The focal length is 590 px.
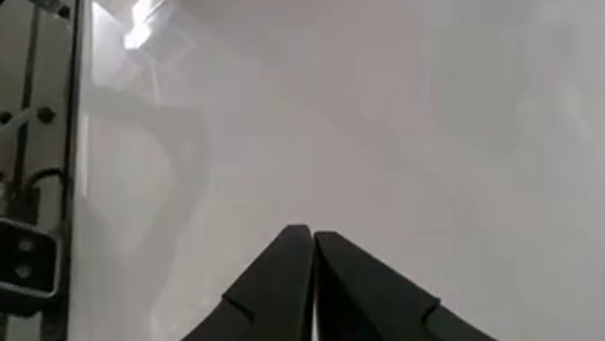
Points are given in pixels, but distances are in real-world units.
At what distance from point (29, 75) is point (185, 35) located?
326.3 centimetres

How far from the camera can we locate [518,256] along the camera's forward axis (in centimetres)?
20.5

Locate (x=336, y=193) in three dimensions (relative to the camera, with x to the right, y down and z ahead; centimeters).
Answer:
(1.4, 1.0, 26.2)

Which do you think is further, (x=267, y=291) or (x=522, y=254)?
(x=522, y=254)

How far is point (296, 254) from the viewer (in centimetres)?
8.8

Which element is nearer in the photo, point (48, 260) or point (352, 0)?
point (352, 0)

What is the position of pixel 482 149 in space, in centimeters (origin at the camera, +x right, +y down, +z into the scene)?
(6.8, -0.8, 22.8)

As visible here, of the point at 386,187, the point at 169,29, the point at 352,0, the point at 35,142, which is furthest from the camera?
the point at 35,142

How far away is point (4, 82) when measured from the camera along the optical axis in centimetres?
329.5

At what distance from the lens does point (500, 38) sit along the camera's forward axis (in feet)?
0.80

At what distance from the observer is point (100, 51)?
465 millimetres

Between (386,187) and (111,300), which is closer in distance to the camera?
(386,187)

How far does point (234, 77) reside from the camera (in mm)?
341

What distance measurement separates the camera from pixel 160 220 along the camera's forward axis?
33.1cm

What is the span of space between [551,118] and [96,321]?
25.7cm

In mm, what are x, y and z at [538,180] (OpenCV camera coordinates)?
(81, 3, 211)

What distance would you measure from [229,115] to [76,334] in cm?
15.6

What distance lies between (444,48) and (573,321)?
0.12 meters

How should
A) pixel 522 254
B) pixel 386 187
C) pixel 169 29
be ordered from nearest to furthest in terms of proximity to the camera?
pixel 522 254 → pixel 386 187 → pixel 169 29

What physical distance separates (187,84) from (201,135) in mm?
48

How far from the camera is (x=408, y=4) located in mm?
282

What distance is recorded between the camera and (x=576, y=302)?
18.9cm

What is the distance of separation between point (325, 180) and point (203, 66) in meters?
0.14
